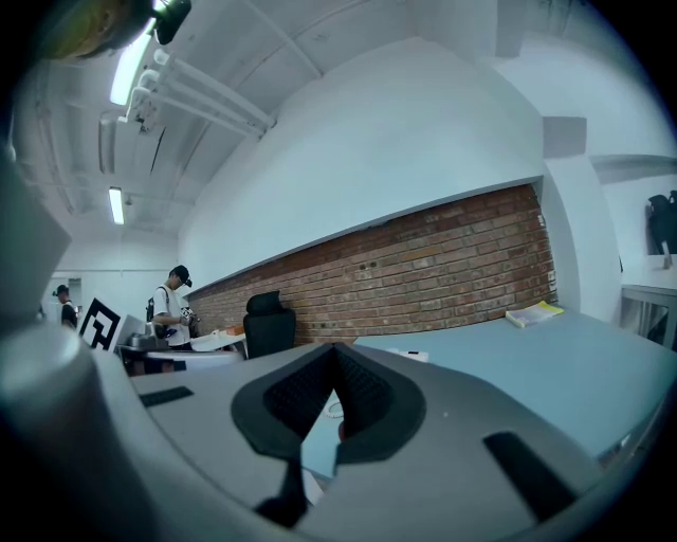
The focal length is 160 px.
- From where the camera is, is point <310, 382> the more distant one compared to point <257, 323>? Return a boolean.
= false
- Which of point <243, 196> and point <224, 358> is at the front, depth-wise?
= point <224, 358>
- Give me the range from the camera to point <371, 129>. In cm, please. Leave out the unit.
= 79.8
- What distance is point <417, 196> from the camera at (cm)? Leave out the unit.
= 70.6
